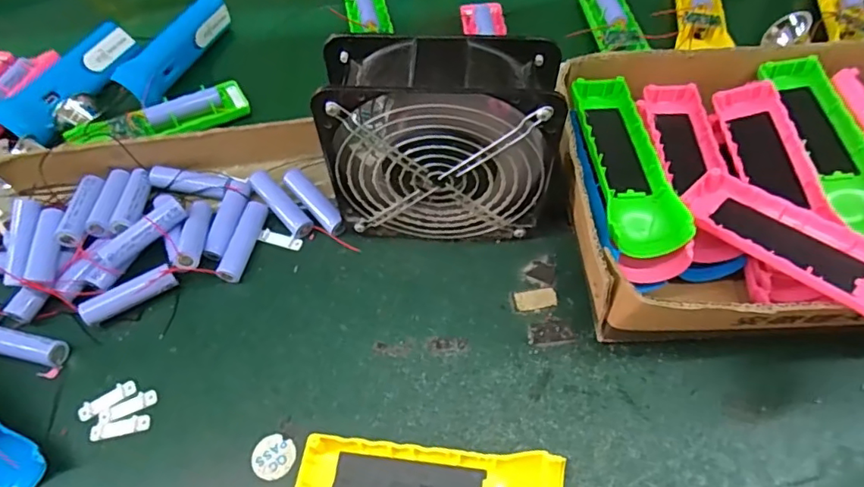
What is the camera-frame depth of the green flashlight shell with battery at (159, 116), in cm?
49.9
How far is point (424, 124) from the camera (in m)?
0.348
